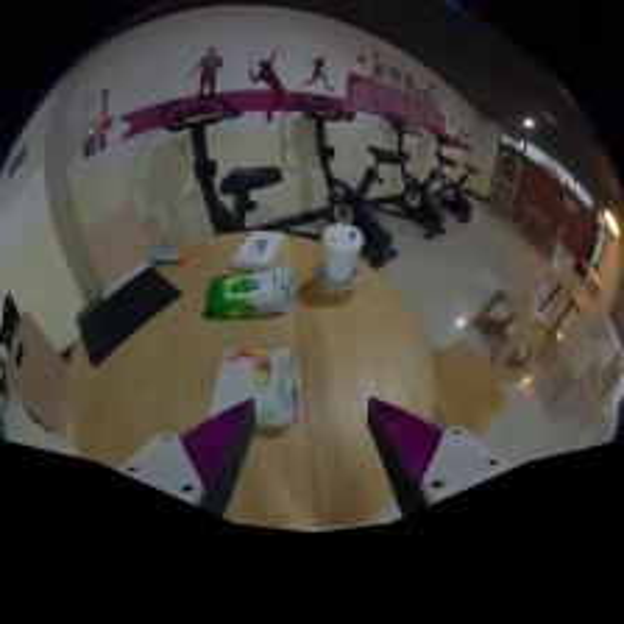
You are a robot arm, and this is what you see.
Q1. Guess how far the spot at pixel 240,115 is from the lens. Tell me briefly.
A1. 1.11 meters or so.

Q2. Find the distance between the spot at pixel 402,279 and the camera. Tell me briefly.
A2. 2.05 meters or so.

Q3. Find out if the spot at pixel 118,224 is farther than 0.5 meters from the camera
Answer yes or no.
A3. yes

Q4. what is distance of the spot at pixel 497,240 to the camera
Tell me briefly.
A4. 3.12 meters from the camera.

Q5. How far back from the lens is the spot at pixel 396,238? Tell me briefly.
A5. Around 2.61 meters.

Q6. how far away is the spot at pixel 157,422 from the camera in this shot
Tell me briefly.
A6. It's roughly 0.33 meters from the lens.

